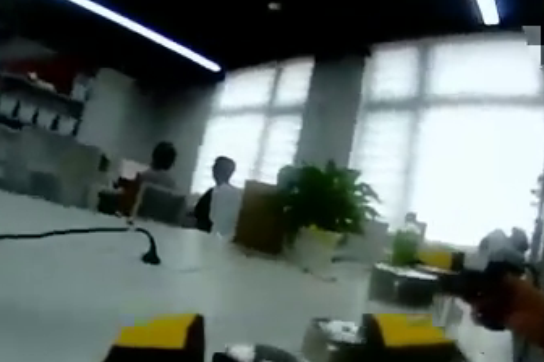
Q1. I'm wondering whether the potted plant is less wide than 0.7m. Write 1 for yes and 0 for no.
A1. 1

